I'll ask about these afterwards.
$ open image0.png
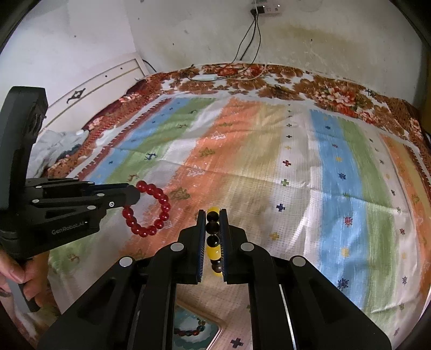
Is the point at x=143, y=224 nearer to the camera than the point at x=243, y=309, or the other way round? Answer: point at x=243, y=309
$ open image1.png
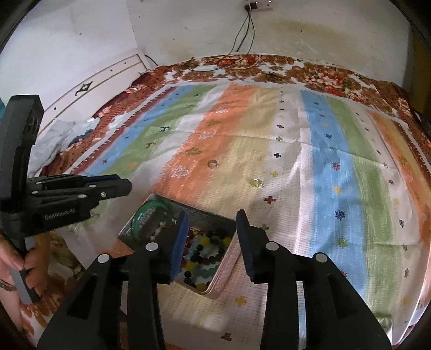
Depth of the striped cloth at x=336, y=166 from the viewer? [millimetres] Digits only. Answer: 287
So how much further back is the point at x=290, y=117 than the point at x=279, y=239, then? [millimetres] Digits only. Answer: 210
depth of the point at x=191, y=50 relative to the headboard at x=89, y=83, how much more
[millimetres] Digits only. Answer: 229
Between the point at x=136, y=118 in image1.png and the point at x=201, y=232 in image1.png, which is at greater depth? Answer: point at x=136, y=118 in image1.png
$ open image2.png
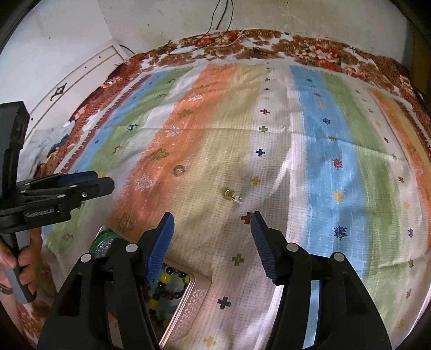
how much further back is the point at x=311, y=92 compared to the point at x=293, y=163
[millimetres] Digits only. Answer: 105
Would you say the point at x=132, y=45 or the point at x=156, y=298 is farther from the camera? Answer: point at x=132, y=45
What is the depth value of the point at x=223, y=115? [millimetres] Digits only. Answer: 340
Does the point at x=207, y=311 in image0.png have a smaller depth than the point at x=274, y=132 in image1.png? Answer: Yes.
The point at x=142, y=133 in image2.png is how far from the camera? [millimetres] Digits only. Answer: 364
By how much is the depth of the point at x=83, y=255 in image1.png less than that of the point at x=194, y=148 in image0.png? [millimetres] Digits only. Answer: 204
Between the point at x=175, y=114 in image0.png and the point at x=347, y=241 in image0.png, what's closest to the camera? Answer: point at x=347, y=241 in image0.png
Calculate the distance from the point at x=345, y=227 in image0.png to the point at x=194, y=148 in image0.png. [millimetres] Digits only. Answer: 383
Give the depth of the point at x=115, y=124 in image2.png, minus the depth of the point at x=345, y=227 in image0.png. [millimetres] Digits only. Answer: 215
